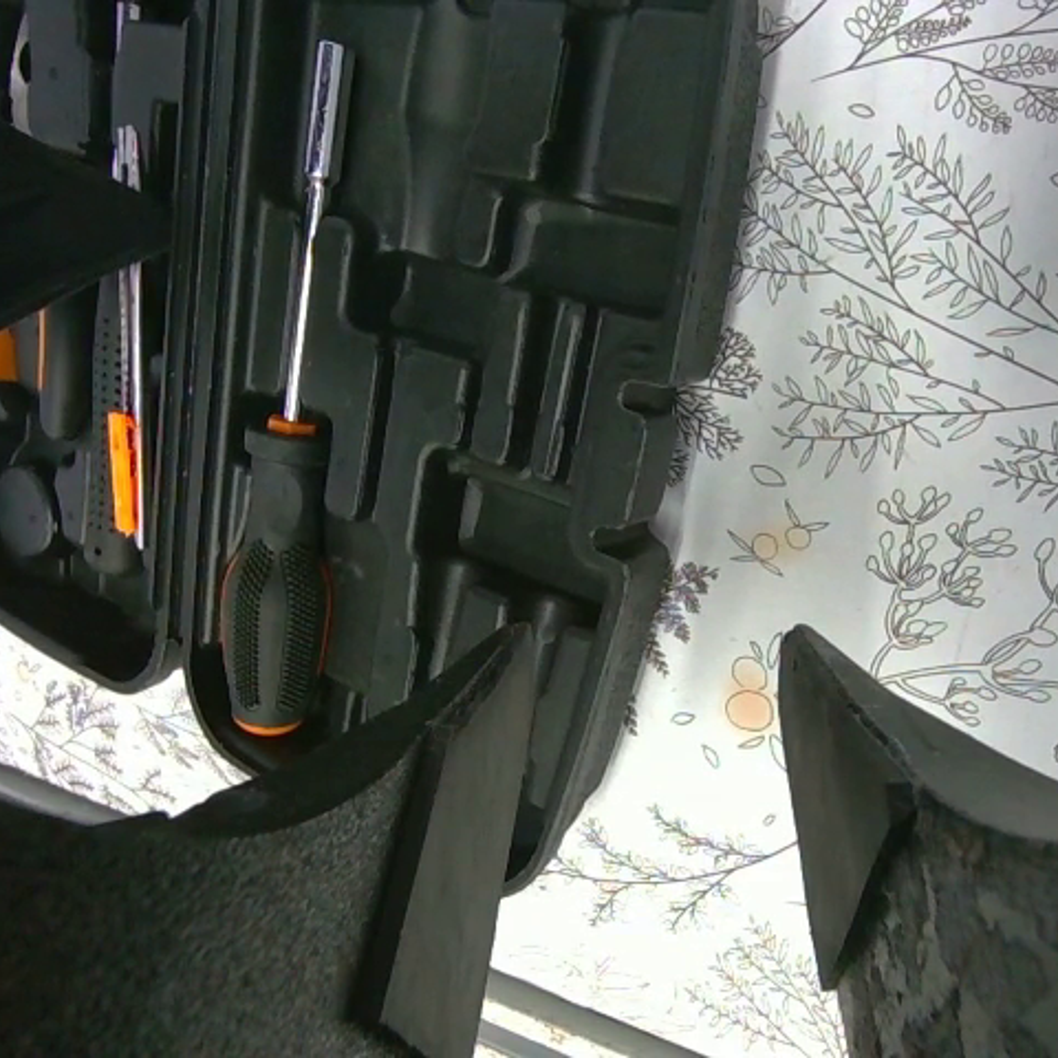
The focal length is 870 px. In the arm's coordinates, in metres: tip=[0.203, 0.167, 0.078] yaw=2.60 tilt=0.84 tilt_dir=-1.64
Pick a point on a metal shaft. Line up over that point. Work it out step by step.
Metal shaft: pixel (333, 71)
Where the gripper would land: (787, 575)
Gap right in the image ~ -0.116 m
Gap up in the image ~ 0.126 m
Image right, in the arm's axes = (cos(yaw), sin(yaw)) = (cos(2.60), sin(2.60)) = (-0.857, 0.516)
Image up, in the arm's axes = (-sin(yaw), cos(yaw)) = (-0.516, -0.857)
Move = gap right * image right + gap up * image up = -0.116 * (-0.857, 0.516) + 0.126 * (-0.516, -0.857) = (0.034, -0.168) m
Target = tip + move = (0.203, 0.167) + (0.034, -0.168) = (0.237, -0.001) m
Length of the move = sqrt(0.034**2 + (-0.168)**2) = 0.171 m
Lined up before moving (within 0.02 m)? 0.171 >= 0.02, so no
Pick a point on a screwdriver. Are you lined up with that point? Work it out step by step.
Screwdriver: pixel (276, 600)
Where the gripper would land: (787, 575)
Gap right in the image ~ -0.142 m
Gap up in the image ~ -0.014 m
Image right, in the arm's axes = (cos(yaw), sin(yaw)) = (cos(2.60), sin(2.60)) = (-0.857, 0.516)
Image up, in the arm's axes = (-sin(yaw), cos(yaw)) = (-0.516, -0.857)
Move = gap right * image right + gap up * image up = -0.142 * (-0.857, 0.516) + (-0.014) * (-0.516, -0.857) = (0.129, -0.061) m
Target = tip + move = (0.203, 0.167) + (0.129, -0.061) = (0.332, 0.106) m
Length of the move = sqrt(0.129**2 + (-0.061)**2) = 0.143 m
Lined up (within 0.02 m)? 0.143 >= 0.02, so no
